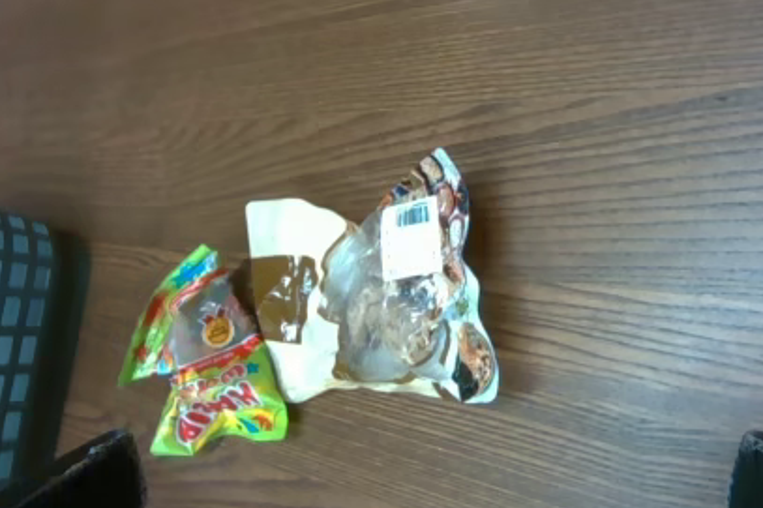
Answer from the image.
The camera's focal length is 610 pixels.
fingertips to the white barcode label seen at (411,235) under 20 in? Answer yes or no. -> yes
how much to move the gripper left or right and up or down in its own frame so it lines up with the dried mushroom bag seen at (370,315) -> left by 1.7 in, down by 5.6 in
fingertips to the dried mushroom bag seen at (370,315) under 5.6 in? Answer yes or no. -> no
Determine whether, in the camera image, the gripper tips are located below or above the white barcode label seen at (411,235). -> below
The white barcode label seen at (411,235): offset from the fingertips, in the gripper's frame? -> left by 0.6 in, down by 3.4 in, forward by 11.1 in
